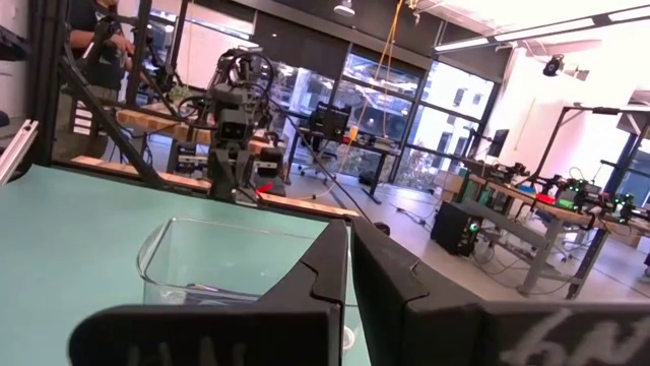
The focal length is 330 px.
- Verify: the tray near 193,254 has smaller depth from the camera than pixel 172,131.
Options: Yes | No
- Yes
